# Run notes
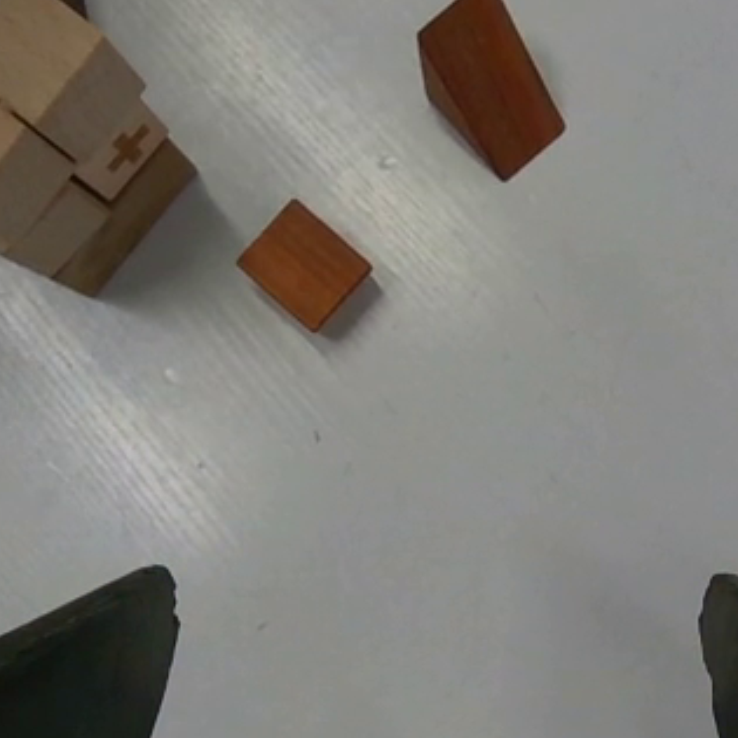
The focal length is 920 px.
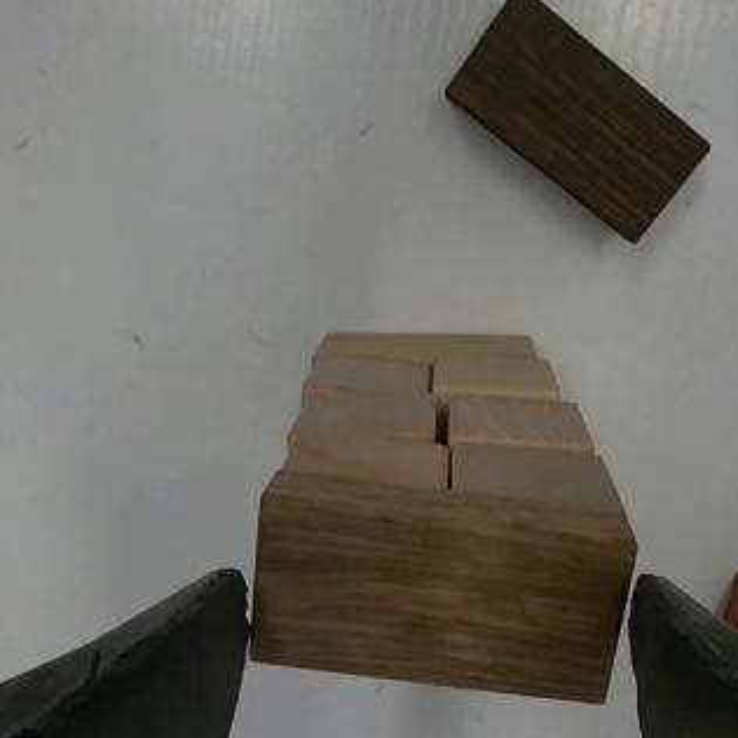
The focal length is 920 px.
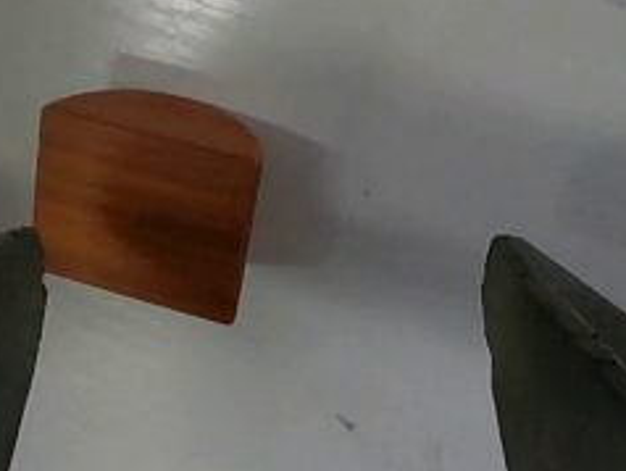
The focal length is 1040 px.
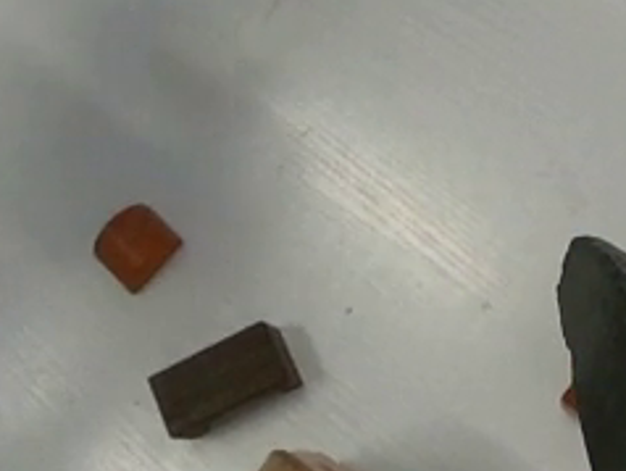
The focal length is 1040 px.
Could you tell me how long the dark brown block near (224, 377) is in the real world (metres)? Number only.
0.063
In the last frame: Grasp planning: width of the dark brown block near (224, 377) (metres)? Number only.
0.030
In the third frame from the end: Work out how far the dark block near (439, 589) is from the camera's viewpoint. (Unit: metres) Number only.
0.145
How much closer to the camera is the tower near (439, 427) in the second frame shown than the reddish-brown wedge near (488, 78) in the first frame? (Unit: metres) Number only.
0.100
